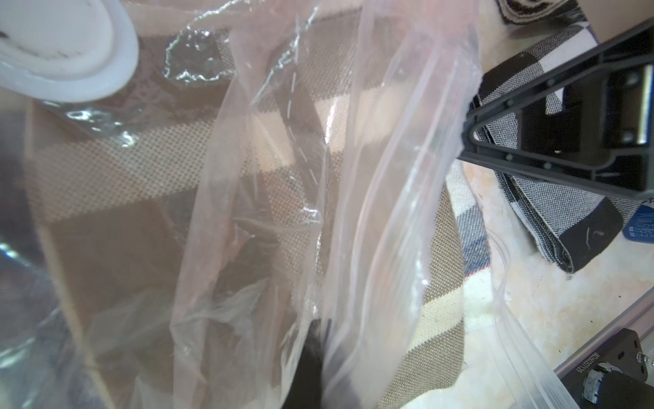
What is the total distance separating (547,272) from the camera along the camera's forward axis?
28.5 cm

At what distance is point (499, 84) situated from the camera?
0.23 meters

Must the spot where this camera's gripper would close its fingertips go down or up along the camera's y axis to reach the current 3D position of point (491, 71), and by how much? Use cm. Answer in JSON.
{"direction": "up", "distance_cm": 17.7}

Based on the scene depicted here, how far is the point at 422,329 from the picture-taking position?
0.17 meters

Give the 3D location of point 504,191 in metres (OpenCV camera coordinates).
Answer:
(0.210, -0.011, 0.266)

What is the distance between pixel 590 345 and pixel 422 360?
1.022ft

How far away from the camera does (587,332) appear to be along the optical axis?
30.2 cm

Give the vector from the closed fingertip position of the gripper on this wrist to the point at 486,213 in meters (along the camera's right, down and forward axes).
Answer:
(0.186, -0.038, 0.166)

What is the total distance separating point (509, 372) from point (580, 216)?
181 millimetres

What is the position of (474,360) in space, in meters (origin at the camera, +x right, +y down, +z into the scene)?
(0.165, 0.163, 0.250)

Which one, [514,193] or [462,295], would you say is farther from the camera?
[514,193]

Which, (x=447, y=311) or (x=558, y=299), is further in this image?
(x=558, y=299)

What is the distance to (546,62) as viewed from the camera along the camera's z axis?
9.35 inches

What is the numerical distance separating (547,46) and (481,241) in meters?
0.22

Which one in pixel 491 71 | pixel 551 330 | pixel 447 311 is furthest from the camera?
pixel 551 330

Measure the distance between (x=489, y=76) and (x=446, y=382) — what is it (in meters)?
0.27

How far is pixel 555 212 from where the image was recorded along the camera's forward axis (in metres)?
0.24

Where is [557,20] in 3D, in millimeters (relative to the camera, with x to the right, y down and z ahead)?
(272, -198, 266)

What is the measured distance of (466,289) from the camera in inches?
7.66

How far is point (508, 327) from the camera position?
266 mm

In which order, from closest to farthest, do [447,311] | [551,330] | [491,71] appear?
[447,311] < [491,71] < [551,330]

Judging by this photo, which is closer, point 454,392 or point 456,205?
point 456,205

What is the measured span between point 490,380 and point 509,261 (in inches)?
4.98

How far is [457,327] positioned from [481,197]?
0.477 ft

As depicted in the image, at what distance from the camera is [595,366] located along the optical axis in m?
0.30

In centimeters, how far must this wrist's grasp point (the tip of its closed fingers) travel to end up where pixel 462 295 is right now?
13.7
